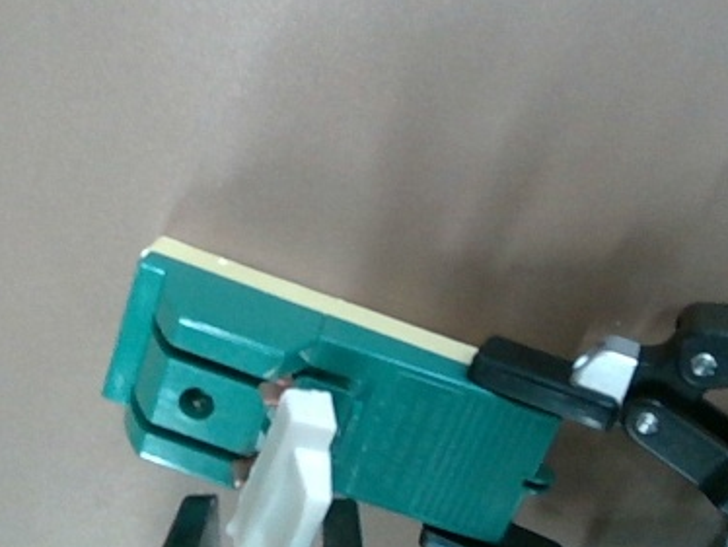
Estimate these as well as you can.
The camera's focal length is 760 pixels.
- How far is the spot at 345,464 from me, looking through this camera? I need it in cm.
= 19.3
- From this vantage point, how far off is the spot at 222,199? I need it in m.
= 0.212
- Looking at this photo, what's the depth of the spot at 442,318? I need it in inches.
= 8.6
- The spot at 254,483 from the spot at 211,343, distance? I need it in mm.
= 34
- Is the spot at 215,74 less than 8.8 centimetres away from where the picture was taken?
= nope
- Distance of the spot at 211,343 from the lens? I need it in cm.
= 17.3
